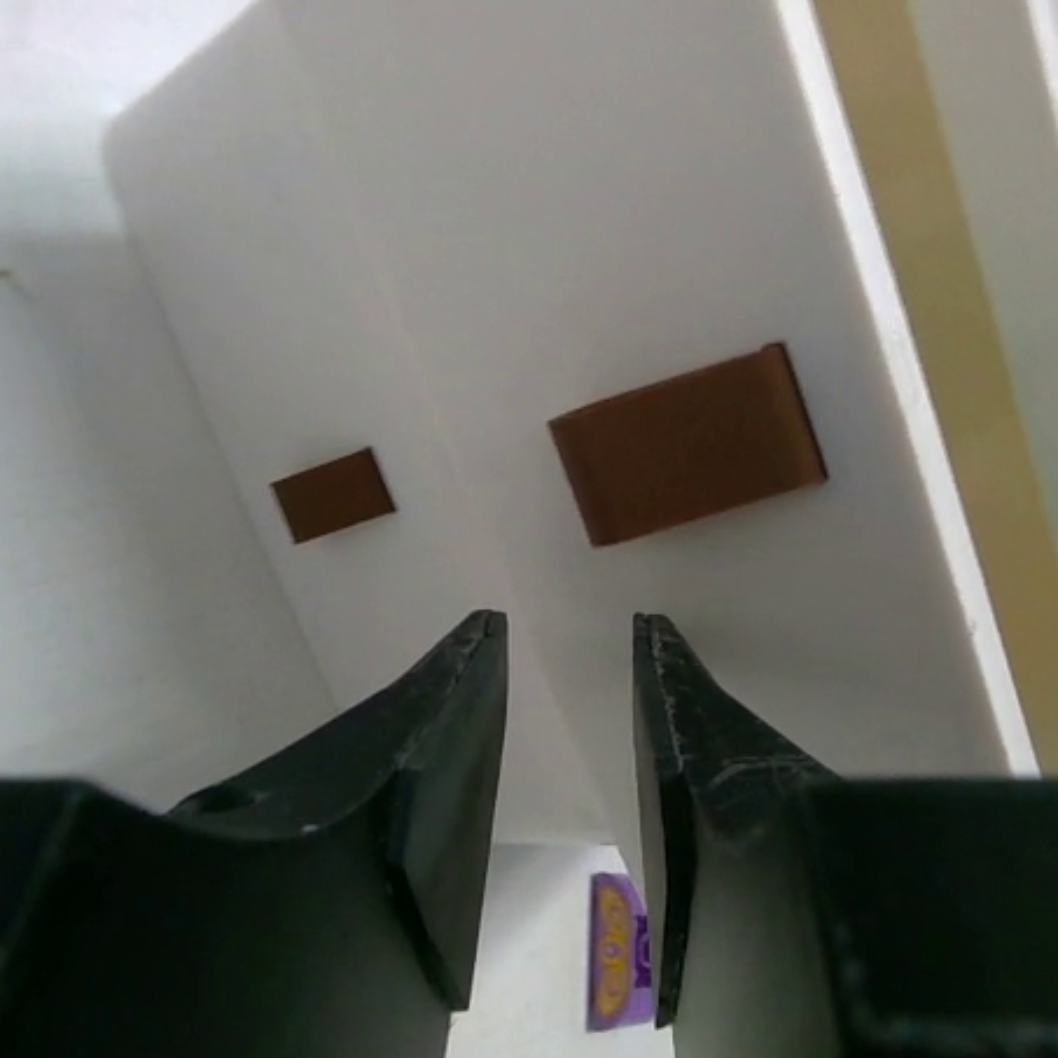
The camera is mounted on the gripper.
To place a cup beside the smaller knob at <332, 493> on the side away from the brown knob at <690, 444>, should it go right or left of the smaller knob at <332, 493> in the image?
Answer: left
If a photographer sorted just the smaller knob at <332, 493> and the brown knob at <690, 444> into near and far layers, would the brown knob at <690, 444> go in the foreground or the background?
Answer: the foreground
After img = np.fliplr(img), which side of the purple lego at <620, 954> is the smaller knob at <332, 493> on, right or left?
Answer: right
Would the brown knob at <690, 444> be in the half of this photo touching the neighbouring image if the neighbour went on the right?
Answer: yes
